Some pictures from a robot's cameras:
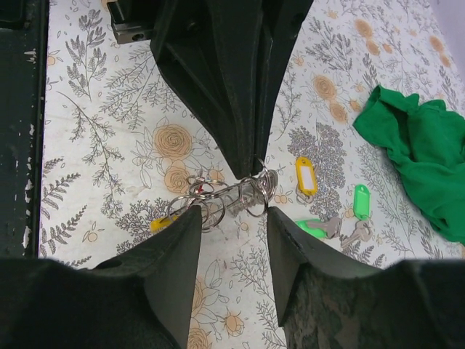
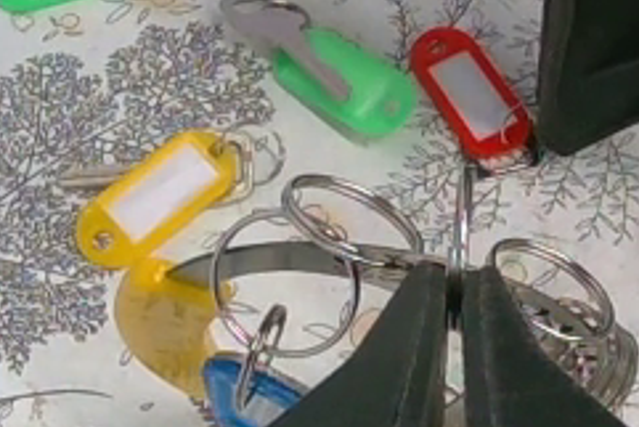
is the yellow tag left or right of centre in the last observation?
Left
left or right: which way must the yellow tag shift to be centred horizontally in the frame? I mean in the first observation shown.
Left
